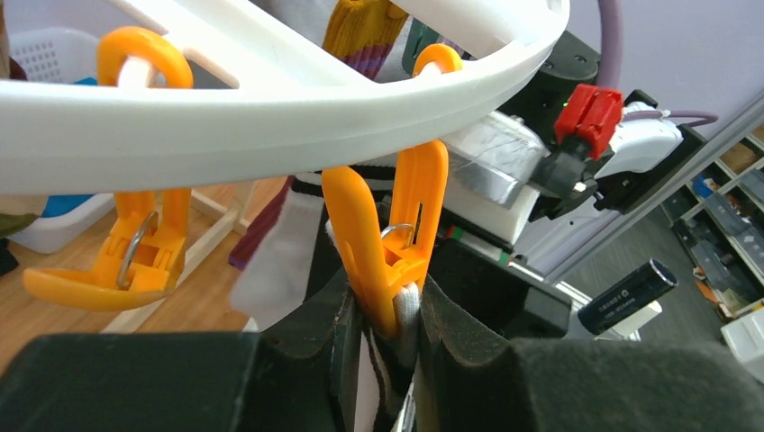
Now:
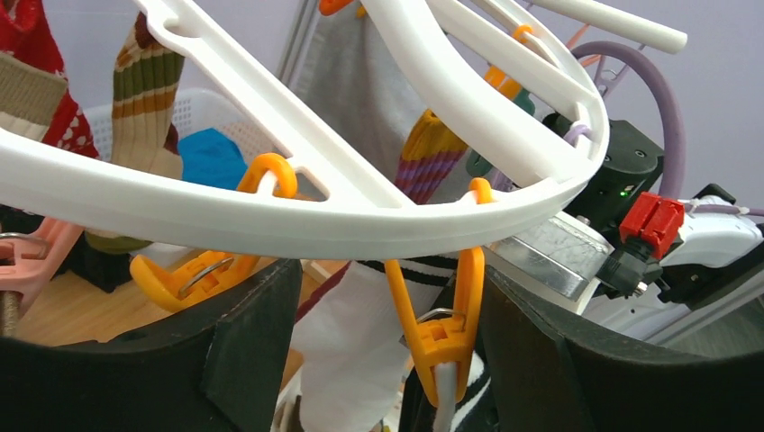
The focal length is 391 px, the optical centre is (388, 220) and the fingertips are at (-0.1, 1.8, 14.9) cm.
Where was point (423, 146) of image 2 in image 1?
[346, 40]
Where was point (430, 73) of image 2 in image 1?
out of view
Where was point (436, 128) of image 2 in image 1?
[358, 14]
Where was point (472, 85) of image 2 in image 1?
out of view
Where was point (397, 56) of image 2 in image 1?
out of view
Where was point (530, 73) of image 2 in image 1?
out of view
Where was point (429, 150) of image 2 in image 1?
[352, 45]
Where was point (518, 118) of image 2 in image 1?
out of view
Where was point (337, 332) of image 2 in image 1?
[278, 283]
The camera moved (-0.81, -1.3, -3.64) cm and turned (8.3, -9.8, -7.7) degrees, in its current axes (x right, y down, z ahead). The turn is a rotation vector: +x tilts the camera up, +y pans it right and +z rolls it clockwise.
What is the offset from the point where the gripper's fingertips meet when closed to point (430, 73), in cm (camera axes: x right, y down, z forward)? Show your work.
In image 1: out of view, so can't triangulate
Depth ≈ 14.7 cm
Right of the camera = (x - centre x) × depth / focal length = (430 - 388) × 14.7 / 391 = 1.6 cm
Down from the camera = (y - centre y) × depth / focal length = (73 - 220) × 14.7 / 391 = -5.5 cm
Offset = (right, down, depth) - fingertips = (1.6, -5.5, 14.7) - (-0.1, 1.8, 14.9) = (1.7, -7.3, -0.2) cm
Between the fingers? no
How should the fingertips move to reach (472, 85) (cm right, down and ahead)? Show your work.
In image 1: out of view, so can't triangulate
Depth ≈ 14.6 cm
Right of the camera = (x - centre x) × depth / focal length = (472 - 388) × 14.6 / 391 = 3.1 cm
Down from the camera = (y - centre y) × depth / focal length = (85 - 220) × 14.6 / 391 = -5.0 cm
Offset = (right, down, depth) - fingertips = (3.1, -5.0, 14.6) - (-0.1, 1.8, 14.9) = (3.2, -6.8, -0.3) cm
Between the fingers? no
